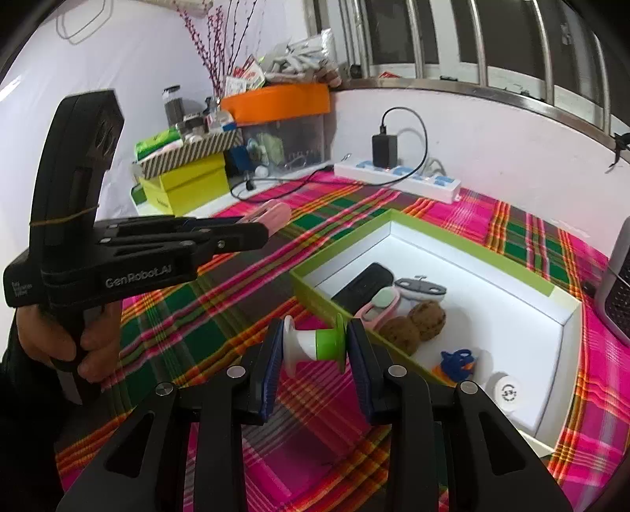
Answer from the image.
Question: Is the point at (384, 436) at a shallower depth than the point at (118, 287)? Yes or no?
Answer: no

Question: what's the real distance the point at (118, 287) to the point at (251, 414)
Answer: 7.5 centimeters

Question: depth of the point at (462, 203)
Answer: 35.1 centimeters

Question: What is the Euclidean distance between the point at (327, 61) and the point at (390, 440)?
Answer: 64.6 centimeters

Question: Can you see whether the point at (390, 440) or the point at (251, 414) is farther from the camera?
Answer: the point at (390, 440)

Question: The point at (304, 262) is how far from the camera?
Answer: 20.5 centimeters

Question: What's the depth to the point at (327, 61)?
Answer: 41.0 centimeters

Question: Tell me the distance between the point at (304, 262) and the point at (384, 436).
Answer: 14.8 centimeters

